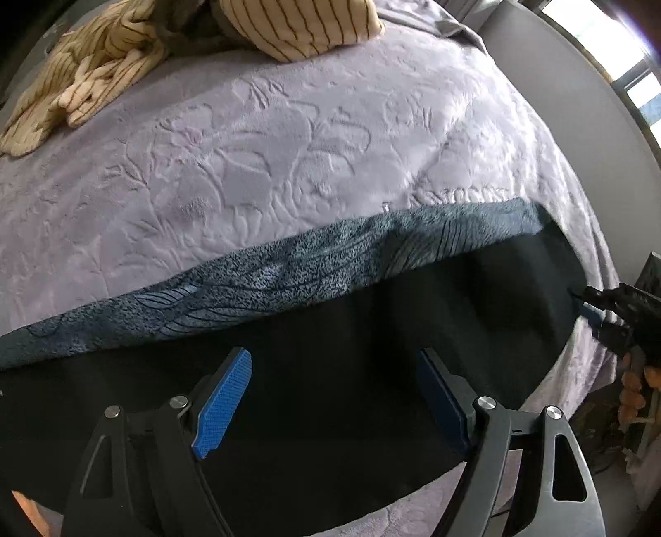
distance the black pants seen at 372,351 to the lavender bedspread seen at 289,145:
19.0 cm
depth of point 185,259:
16.8 cm
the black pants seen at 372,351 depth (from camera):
18.2 cm
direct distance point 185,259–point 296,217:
9.3 cm
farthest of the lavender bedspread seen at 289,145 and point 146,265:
the lavender bedspread seen at 289,145
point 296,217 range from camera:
19.6 cm
